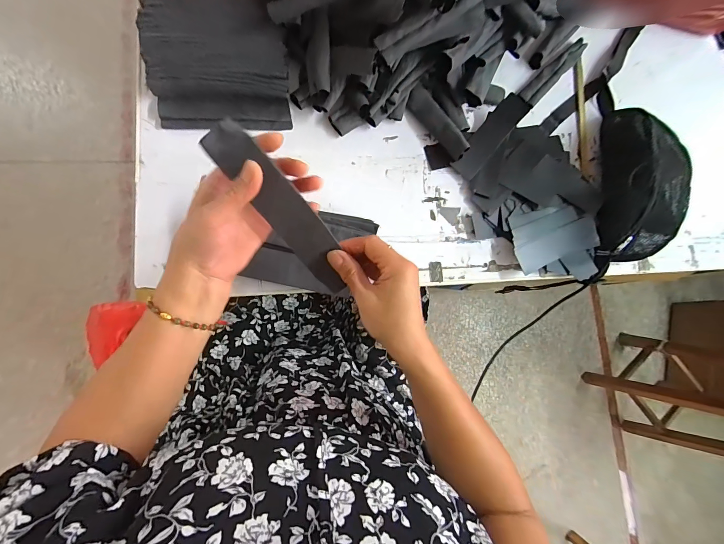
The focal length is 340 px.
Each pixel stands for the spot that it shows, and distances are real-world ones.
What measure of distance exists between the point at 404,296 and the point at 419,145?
35.2 cm

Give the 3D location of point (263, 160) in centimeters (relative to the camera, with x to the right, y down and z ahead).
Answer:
(-8.5, -9.5, 28.7)

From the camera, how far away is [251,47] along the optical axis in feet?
1.656

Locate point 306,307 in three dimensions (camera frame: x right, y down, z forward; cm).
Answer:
(-10.6, 6.8, 64.7)

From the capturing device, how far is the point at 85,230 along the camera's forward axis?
1206 millimetres

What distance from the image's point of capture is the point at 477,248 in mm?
559

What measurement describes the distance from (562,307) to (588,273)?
995 mm

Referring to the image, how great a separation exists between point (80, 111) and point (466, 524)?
1.687 m

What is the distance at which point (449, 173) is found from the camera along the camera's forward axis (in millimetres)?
567

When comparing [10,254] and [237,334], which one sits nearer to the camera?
[237,334]

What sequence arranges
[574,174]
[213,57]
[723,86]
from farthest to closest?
[723,86] > [574,174] > [213,57]

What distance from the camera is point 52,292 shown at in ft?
3.781

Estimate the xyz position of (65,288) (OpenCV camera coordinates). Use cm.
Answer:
(-101.9, 5.8, 115.6)

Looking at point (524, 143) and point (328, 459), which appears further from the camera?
point (524, 143)

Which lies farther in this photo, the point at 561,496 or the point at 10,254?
the point at 561,496

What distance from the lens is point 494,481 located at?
339 mm

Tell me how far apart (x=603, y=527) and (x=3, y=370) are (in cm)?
220.4

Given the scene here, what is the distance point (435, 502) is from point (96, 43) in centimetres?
171.1

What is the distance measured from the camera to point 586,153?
0.620 meters

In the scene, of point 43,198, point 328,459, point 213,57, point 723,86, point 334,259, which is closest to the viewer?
point 328,459

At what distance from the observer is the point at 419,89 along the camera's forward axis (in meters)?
0.545

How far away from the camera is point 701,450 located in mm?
1396

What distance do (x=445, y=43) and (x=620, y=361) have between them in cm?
152.8
